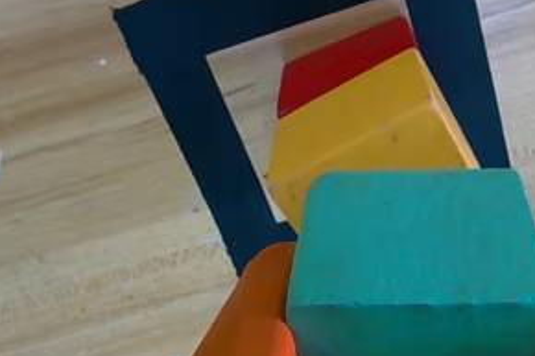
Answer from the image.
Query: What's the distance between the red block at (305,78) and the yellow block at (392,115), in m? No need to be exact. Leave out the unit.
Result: 0.06
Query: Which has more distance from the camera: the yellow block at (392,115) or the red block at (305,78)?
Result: red block
